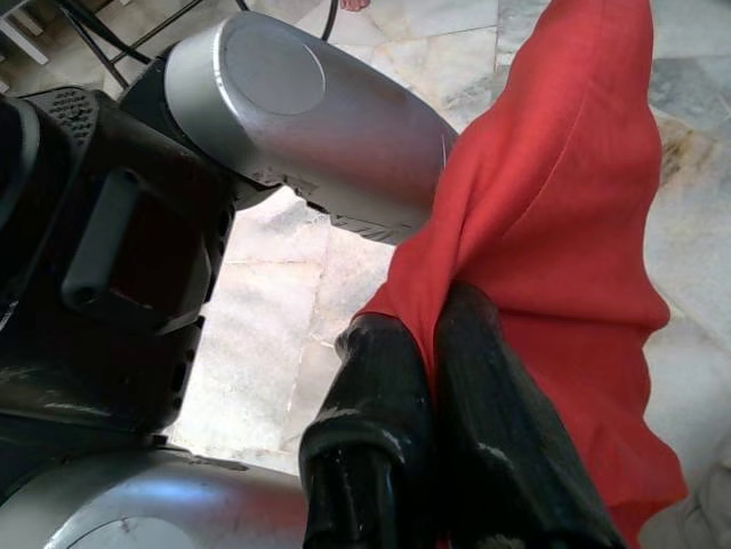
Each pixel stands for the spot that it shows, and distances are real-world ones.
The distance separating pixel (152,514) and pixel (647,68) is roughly 20.9 cm.
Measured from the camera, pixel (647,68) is 13.1 cm away.
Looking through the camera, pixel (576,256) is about 11.7 cm away.
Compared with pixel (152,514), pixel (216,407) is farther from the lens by 76.8 cm.
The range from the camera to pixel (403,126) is 27.0 cm.
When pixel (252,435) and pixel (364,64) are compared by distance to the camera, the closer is pixel (364,64).
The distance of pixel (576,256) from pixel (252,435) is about 86.4 cm.
